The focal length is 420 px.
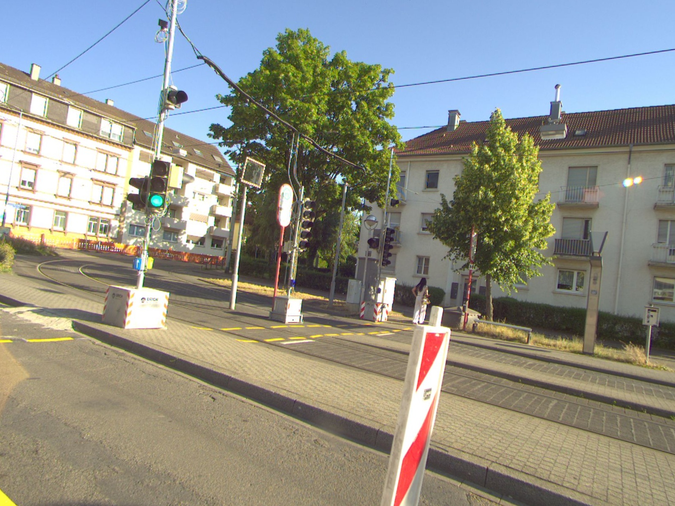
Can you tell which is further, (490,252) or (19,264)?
(19,264)

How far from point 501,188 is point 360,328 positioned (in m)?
6.71

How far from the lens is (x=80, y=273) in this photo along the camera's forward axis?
61.1 ft

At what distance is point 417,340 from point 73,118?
45619mm

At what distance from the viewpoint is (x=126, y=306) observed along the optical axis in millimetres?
6977

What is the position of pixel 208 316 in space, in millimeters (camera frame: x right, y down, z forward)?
(-3312, 1597, 10970)

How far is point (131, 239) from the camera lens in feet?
160

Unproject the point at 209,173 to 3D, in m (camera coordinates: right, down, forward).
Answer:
(-16.72, -9.95, 56.02)

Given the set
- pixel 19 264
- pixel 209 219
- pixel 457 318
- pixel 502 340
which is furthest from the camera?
pixel 209 219

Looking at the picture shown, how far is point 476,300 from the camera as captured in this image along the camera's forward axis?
2225 centimetres

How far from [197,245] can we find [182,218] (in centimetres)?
388

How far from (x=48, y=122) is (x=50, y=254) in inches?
832

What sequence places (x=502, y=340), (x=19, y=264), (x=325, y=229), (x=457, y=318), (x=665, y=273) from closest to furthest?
(x=502, y=340), (x=457, y=318), (x=19, y=264), (x=665, y=273), (x=325, y=229)

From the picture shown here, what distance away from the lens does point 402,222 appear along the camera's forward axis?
96.7ft

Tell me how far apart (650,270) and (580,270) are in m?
3.31

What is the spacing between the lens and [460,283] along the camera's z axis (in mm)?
27233

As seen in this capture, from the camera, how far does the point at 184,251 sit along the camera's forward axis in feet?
177

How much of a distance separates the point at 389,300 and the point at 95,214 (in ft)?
130

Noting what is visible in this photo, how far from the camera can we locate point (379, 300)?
17.4m

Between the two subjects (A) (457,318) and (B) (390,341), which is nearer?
(B) (390,341)

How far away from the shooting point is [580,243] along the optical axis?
2238 cm

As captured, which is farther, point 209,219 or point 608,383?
point 209,219

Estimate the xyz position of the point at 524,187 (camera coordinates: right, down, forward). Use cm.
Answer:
(592, -199, 1289)
